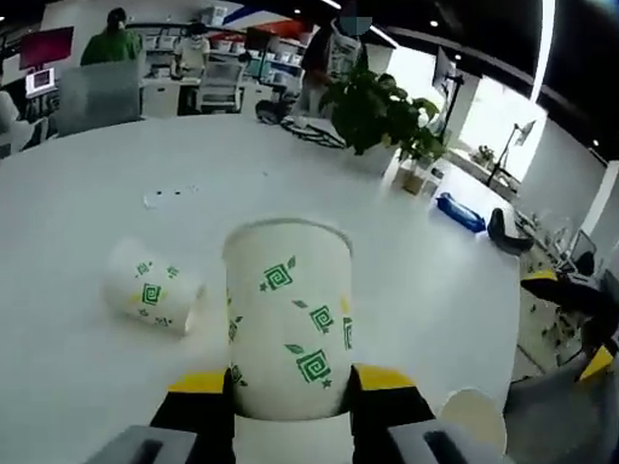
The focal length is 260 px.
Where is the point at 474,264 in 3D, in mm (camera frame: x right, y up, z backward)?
(377, -65, -490)

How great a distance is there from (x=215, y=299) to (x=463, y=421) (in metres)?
0.259

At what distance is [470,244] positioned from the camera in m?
0.571

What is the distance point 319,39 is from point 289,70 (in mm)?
4476

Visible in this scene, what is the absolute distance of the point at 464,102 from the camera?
430.1 cm

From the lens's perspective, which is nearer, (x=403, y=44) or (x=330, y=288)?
(x=330, y=288)

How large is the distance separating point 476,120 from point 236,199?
19.097ft

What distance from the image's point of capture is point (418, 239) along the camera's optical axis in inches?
19.48

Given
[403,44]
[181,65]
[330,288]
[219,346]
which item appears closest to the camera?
[330,288]

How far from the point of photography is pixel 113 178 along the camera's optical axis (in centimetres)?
39.0

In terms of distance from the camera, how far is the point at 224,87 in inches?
95.92

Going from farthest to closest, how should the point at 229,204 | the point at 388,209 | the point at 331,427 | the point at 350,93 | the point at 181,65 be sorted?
the point at 181,65 > the point at 350,93 > the point at 388,209 > the point at 229,204 > the point at 331,427

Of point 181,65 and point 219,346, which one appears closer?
point 219,346

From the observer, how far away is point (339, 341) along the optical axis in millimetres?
92

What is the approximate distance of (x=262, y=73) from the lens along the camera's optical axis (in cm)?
337.9

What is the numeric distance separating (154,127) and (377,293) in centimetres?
82.1

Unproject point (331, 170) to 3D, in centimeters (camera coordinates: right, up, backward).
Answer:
(6.1, 16.4, -67.3)

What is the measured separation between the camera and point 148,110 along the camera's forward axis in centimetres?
199.2

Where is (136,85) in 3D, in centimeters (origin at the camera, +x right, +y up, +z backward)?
(-87.0, 78.9, -93.4)

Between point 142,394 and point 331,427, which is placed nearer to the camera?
point 142,394

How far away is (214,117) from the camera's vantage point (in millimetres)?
898

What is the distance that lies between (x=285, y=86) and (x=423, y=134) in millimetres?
5436

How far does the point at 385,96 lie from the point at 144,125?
0.775 meters
